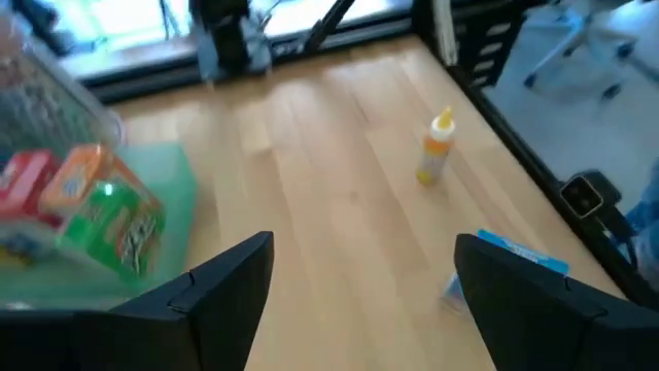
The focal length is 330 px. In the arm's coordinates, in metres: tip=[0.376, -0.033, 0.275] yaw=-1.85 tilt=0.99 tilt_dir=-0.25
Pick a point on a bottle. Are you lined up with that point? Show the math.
Bottle: at (436, 146)
Going straight down, the gripper lands: below the image
Gap right in the image ≈ 0.104 m
Gap up in the image ≈ 0.231 m
Image right, in the arm's axes = (cos(yaw), sin(yaw)) = (cos(-1.85), sin(-1.85)) = (-0.276, -0.961)
Image up, in the arm's axes = (-sin(yaw), cos(yaw)) = (0.961, -0.276)
Move = gap right × image right + gap up × image up = 0.104 × (-0.276, -0.961) + 0.231 × (0.961, -0.276) = (0.193, -0.164) m
Goal = tip + move = (0.376, -0.033) + (0.193, -0.164) = (0.569, -0.197) m
Length of the move = √(0.193² + (-0.164)²) = 0.253 m
Lined up (within 0.02 m)? 0.253 ≥ 0.02, so no
